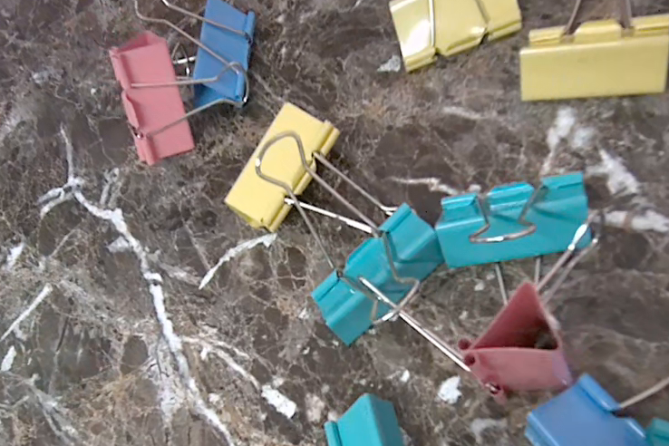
If you stood in front of the camera facing into its lens, which hand would be on the side of the teal clip at [518, 219]: right or left?
=> Left
Reading the picture downward from its upper edge, which comes last, the pale yellow folded-metal binder clip at [603, 57] or the teal clip at [518, 219]?
=> The teal clip
